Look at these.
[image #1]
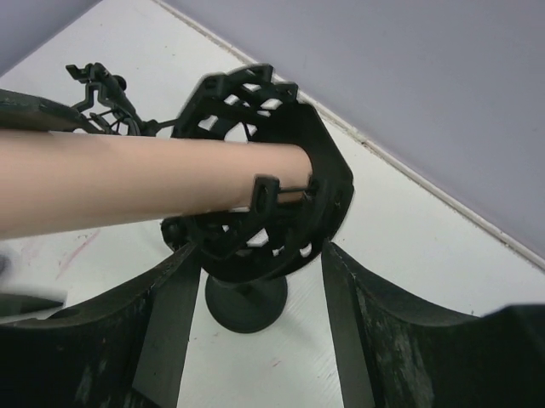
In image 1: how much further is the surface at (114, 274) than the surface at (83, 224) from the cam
35.1 cm

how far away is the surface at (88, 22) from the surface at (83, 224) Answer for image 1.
70.7 cm

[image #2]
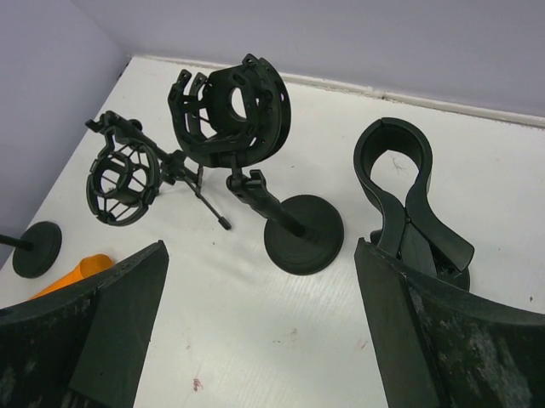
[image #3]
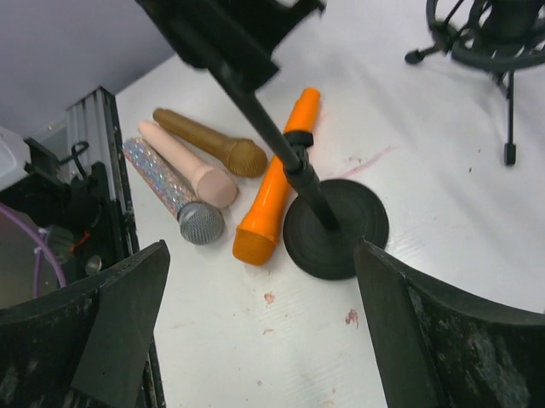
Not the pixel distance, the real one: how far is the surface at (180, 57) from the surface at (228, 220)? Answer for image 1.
53.5 cm

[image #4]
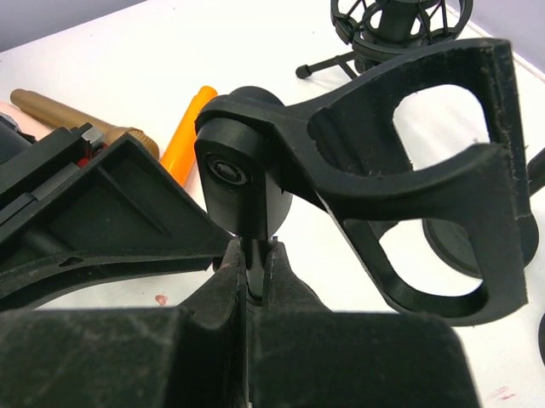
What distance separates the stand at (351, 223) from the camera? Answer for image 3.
35.2 cm

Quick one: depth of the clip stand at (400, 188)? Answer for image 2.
42.7 cm

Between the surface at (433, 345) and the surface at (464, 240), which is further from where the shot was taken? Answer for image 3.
the surface at (464, 240)

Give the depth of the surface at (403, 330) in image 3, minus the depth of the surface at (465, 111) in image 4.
-32.7 cm

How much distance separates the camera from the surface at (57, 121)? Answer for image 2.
73.8 cm

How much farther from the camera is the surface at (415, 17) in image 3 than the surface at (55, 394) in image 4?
40.8 cm

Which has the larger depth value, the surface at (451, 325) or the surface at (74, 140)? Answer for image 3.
the surface at (74, 140)

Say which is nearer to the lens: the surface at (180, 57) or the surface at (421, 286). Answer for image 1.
the surface at (421, 286)

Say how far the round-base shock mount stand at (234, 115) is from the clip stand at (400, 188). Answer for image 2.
23.5 cm

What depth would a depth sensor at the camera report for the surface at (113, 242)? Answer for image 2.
59.2 cm

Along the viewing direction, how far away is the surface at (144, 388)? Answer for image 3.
38.8 cm

